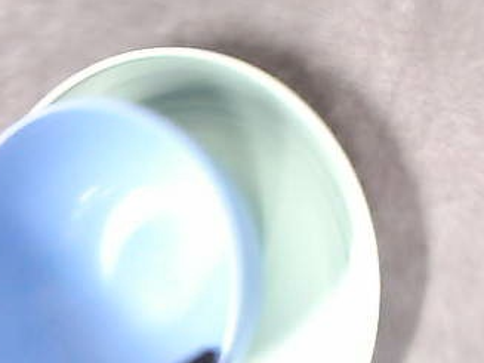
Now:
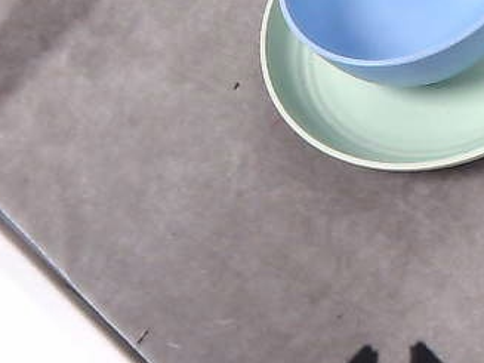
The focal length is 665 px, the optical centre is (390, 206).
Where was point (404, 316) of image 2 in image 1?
out of view
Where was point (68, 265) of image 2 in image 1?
out of view
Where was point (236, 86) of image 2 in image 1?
out of view
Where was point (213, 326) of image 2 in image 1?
out of view
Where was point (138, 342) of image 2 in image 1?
out of view
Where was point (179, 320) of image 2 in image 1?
out of view
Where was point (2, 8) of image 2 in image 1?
out of view
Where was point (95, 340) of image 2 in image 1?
out of view
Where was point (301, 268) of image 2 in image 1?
out of view
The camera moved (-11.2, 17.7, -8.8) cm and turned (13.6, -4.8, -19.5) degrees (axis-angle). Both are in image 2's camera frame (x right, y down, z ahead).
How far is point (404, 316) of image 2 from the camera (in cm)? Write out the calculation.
In image 1: out of view, so can't triangulate
Depth ≈ 32.2 cm
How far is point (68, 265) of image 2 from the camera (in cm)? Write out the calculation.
In image 1: out of view, so can't triangulate
Depth ≈ 39.9 cm
